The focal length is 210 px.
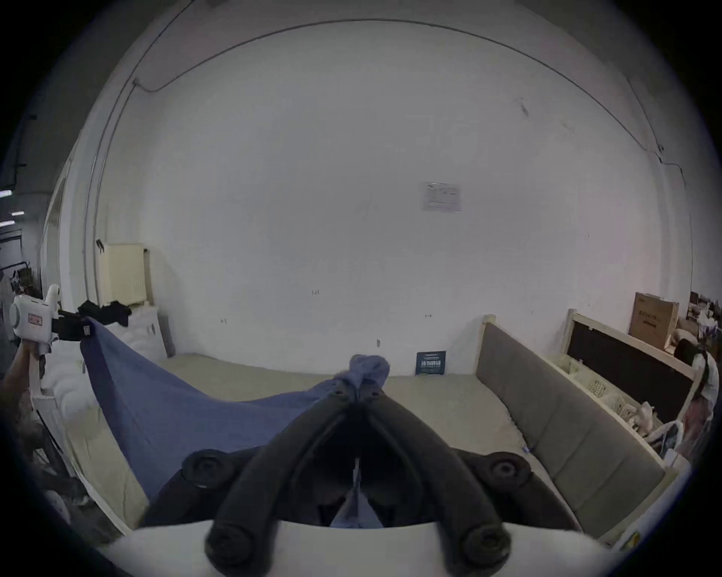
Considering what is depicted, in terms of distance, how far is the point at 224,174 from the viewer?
1058 millimetres

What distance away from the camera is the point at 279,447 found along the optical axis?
0.054m

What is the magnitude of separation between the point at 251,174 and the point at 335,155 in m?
0.520

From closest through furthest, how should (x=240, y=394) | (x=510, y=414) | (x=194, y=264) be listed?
(x=510, y=414) < (x=240, y=394) < (x=194, y=264)

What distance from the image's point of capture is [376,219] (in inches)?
42.59

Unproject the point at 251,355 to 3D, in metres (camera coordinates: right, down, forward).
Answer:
(-0.713, 0.432, 1.240)

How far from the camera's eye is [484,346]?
1067 mm

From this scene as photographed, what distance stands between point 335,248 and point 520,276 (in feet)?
3.726

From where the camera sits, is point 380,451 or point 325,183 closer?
point 380,451

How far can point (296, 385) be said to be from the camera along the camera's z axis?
3.520ft

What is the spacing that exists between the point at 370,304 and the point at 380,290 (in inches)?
3.75

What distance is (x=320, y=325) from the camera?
1.184m

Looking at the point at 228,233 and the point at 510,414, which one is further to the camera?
the point at 228,233

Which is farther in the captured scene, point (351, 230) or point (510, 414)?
point (351, 230)

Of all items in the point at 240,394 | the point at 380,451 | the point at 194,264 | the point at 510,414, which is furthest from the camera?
the point at 194,264

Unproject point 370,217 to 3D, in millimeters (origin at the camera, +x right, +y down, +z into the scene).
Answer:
(50, -374, 1082)

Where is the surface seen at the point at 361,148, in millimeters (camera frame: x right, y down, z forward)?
(5, -770, 1016)

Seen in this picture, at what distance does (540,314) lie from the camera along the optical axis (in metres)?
1.132

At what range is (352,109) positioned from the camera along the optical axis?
966 mm

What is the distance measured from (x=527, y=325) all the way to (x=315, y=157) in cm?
169.7

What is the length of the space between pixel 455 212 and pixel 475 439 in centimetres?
109.7

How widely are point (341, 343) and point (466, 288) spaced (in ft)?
2.546

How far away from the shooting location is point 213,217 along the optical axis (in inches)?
43.59
